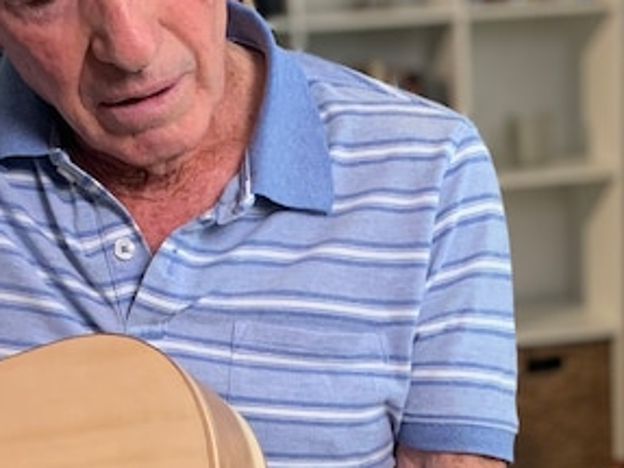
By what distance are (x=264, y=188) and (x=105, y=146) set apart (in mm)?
130

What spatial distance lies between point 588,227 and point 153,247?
2211 millimetres

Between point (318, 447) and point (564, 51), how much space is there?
2.36 m

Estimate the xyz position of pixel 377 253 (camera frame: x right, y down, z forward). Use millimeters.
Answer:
(54, 16, 1061)

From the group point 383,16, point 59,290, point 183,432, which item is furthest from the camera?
point 383,16

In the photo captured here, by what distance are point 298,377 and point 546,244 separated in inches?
92.3

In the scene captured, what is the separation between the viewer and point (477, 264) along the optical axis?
107cm

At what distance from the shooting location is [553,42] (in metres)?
3.23

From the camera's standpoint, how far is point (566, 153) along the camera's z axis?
10.7 feet

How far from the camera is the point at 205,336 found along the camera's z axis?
41.3 inches

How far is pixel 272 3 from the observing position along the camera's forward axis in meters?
2.99

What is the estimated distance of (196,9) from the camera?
1024mm

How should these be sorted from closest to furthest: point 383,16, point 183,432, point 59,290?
point 183,432 < point 59,290 < point 383,16

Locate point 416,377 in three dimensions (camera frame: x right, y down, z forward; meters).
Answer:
(0.08, 0.12, 1.05)

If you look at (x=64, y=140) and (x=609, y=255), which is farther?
(x=609, y=255)

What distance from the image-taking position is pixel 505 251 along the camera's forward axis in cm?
110

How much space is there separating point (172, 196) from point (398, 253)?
0.65 ft

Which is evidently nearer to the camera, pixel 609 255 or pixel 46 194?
pixel 46 194

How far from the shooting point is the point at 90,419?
955 mm

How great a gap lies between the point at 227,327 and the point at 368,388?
123mm

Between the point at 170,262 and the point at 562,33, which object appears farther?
the point at 562,33

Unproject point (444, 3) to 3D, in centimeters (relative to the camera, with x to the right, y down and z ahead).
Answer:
(30, -52, 292)

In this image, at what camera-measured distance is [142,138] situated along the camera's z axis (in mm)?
1040
